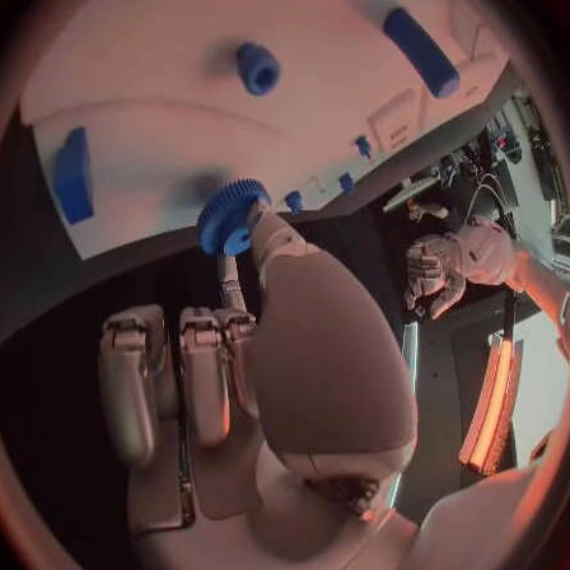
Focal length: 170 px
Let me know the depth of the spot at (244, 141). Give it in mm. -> 97 mm
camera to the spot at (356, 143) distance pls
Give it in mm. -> 158 mm
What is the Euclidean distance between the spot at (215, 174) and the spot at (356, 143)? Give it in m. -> 0.153 m
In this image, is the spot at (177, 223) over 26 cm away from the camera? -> no
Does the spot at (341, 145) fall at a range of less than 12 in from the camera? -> yes
